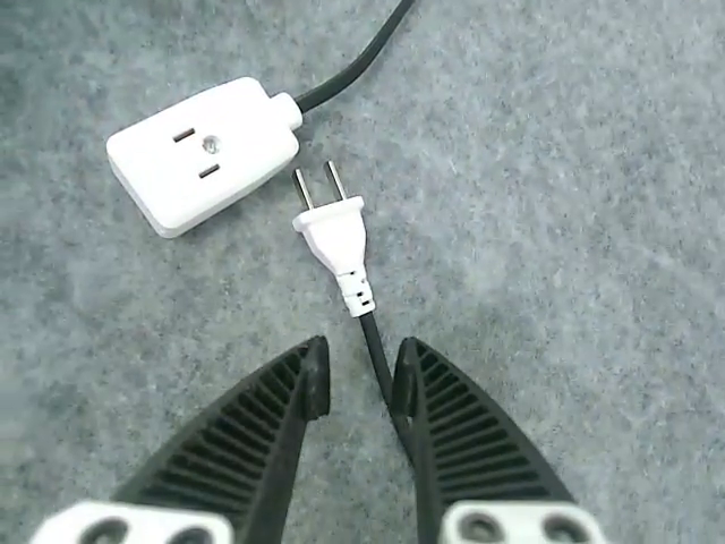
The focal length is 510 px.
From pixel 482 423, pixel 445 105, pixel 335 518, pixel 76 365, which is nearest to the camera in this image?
pixel 482 423

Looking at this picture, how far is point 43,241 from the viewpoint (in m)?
0.145

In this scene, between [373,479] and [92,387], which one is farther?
[373,479]

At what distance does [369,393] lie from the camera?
176 millimetres

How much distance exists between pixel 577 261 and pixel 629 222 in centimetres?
3.8

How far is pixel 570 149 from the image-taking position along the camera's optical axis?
0.227 metres

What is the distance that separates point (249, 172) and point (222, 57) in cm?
5.0

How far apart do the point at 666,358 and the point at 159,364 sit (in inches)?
8.36

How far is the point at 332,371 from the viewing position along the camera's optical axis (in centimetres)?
17.2

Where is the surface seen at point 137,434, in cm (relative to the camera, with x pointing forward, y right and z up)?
(14.8, -6.8, -4.7)

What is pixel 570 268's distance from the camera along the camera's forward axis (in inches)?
8.58

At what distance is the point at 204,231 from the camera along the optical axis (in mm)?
162

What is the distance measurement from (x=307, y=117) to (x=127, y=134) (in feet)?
0.204

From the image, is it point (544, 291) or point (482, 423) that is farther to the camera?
point (544, 291)

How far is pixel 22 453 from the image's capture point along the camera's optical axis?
137mm

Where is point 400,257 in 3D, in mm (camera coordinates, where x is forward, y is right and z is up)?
(187, 10, 5)

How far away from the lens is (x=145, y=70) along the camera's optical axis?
0.162 metres

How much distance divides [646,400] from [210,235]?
19.4cm

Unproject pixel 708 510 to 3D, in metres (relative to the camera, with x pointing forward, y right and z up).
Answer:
(0.230, 0.152, -0.108)

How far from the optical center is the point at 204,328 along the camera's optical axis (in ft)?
0.520

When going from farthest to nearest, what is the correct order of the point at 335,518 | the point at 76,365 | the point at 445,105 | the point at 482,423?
the point at 445,105 → the point at 335,518 → the point at 76,365 → the point at 482,423

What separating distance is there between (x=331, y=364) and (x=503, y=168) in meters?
0.108

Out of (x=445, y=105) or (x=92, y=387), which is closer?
(x=92, y=387)
